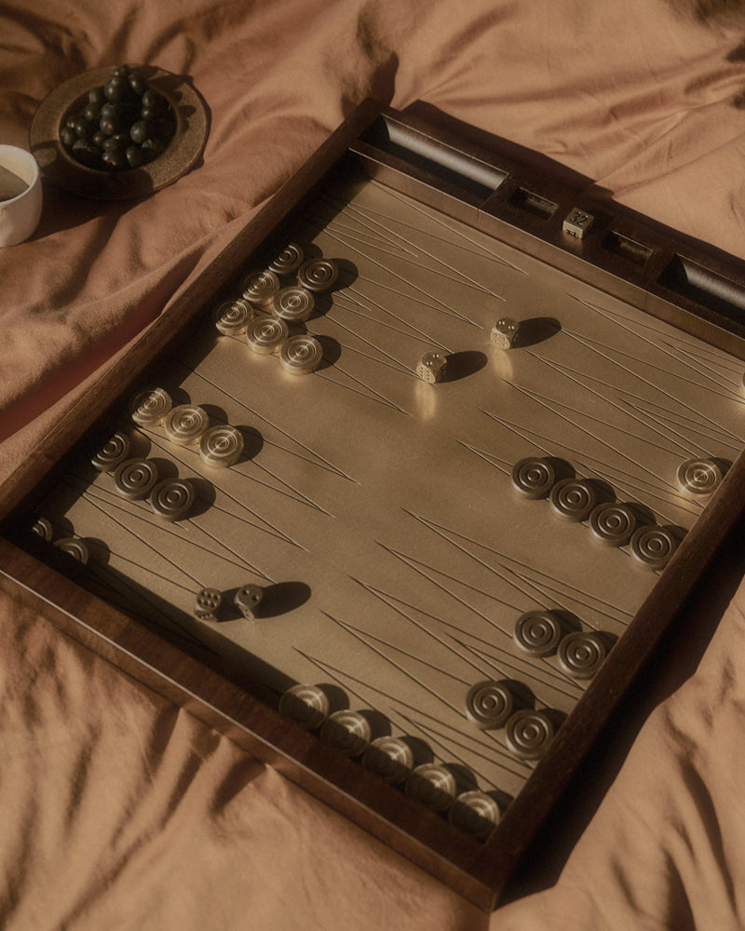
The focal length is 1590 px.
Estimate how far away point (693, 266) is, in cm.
105.8
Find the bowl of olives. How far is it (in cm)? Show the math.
Position in the image: (120, 131)
Edges: (31, 146), (206, 116)
Size in pixels = √((206 − 31)² + (146 − 116)²) = 178 px
Real size ≈ 13.3 cm
Depth = focal length × real size / size in pixels = 1590 × 13.3 / 178 = 118.8 cm
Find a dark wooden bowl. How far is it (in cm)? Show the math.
Position in the image: (127, 177)
Edges: (32, 149), (209, 127)
Size in pixels = √((209 − 32)² + (149 − 127)²) = 178 px
Real size ≈ 13.5 cm
Depth = focal length × real size / size in pixels = 1590 × 13.5 / 178 = 120.6 cm
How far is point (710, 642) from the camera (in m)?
0.957
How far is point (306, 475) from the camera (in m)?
1.007
